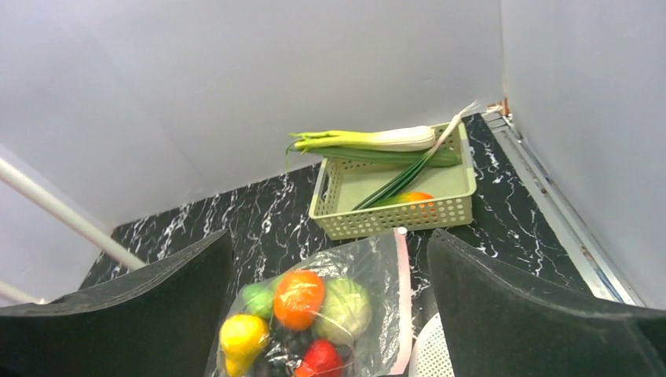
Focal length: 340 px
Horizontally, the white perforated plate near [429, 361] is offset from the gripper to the right.
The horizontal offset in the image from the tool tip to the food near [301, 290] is 4.1cm to the left.
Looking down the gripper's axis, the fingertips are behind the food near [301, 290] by 12.1cm.
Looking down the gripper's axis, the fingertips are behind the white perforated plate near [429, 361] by 2.1cm.
